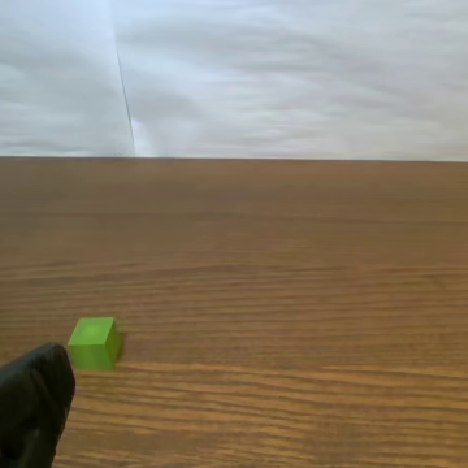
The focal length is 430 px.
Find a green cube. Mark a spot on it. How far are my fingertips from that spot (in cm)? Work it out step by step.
Where the fingertips would meet: pixel (281, 364), depth ≈ 9.8 cm
Green cube: pixel (95, 338), depth ≈ 29.6 cm
Forward = object depth − fingertip depth = 29.6 − 9.8 = 19.8 cm
Right of the fingertips ≈ -12.9 cm
Down from the fingertips ≈ 4.1 cm
Distance = √(forward² + right² + down²) = √(19.8² + (-12.9)² + 4.1²) = 24.0 cm
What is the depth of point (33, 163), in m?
0.606
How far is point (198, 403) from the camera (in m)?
0.283
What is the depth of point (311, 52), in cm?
54.0
